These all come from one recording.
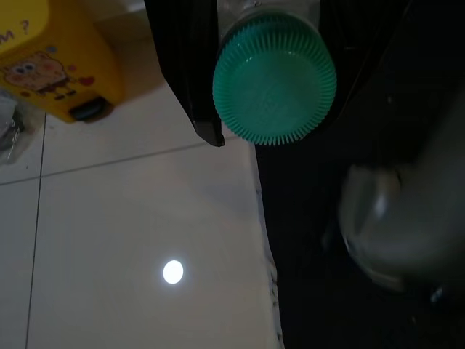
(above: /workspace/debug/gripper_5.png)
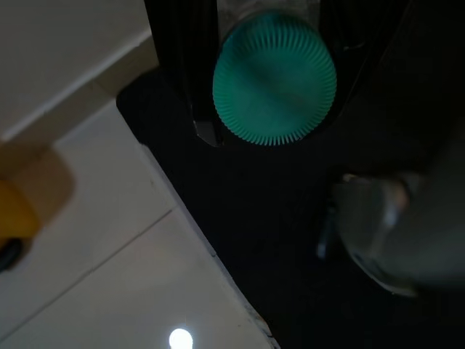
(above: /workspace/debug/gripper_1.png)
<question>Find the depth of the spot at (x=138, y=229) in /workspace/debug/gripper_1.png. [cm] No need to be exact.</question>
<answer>55 cm, roughly.</answer>
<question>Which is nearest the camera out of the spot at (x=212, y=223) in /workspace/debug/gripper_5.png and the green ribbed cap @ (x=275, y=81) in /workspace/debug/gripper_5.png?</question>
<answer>Going with the green ribbed cap @ (x=275, y=81) in /workspace/debug/gripper_5.png.</answer>
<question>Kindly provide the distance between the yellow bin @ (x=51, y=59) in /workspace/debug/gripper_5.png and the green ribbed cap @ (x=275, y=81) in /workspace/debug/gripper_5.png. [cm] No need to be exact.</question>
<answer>About 55 cm apart.</answer>
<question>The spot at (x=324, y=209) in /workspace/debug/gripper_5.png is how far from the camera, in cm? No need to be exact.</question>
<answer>The camera is 49 cm from the spot at (x=324, y=209) in /workspace/debug/gripper_5.png.</answer>
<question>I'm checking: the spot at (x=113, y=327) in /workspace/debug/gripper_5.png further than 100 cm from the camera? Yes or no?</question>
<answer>No</answer>
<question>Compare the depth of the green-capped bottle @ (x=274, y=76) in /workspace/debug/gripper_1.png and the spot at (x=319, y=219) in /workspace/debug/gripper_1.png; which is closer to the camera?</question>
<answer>The green-capped bottle @ (x=274, y=76) in /workspace/debug/gripper_1.png is nearer the lens.</answer>
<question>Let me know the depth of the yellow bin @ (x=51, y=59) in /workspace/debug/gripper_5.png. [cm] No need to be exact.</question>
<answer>Approximately 48 cm.</answer>
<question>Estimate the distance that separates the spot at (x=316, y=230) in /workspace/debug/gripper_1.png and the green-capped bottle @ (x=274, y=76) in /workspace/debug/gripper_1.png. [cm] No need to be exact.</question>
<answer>About 43 cm apart.</answer>
